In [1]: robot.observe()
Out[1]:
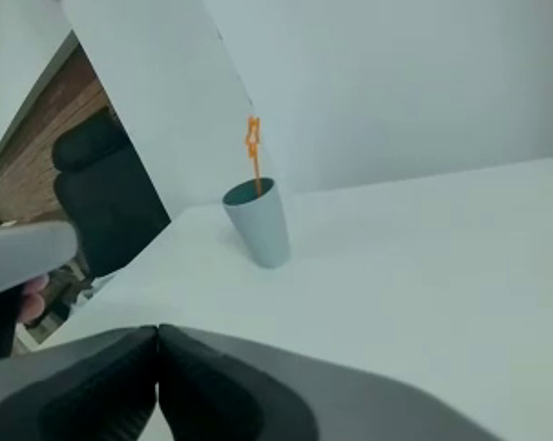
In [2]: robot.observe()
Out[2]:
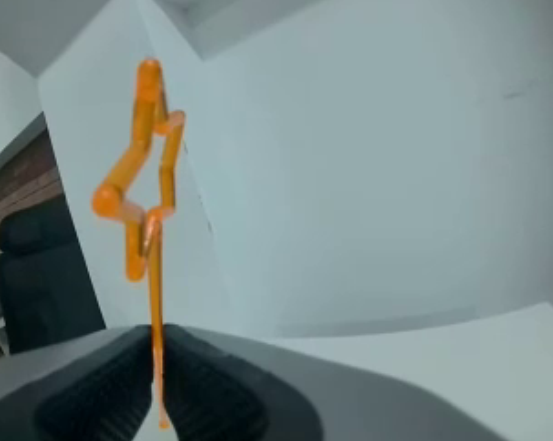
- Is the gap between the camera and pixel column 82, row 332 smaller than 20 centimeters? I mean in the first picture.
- no
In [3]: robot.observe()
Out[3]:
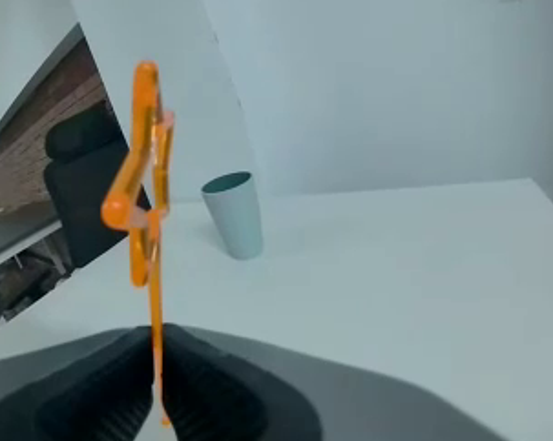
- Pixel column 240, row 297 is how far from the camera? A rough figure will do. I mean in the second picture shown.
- Approximately 52 centimeters.
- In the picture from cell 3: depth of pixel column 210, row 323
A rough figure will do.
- It's about 32 centimeters away.
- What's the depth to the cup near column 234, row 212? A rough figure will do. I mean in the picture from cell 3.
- Estimated at 38 centimeters.
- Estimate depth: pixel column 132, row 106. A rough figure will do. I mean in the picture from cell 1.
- Around 62 centimeters.
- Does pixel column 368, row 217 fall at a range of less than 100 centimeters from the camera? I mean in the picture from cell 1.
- yes
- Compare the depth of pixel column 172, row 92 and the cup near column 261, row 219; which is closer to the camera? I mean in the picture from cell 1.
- The cup near column 261, row 219, by the look of it.
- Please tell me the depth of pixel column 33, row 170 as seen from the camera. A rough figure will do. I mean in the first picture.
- Close to 143 centimeters.
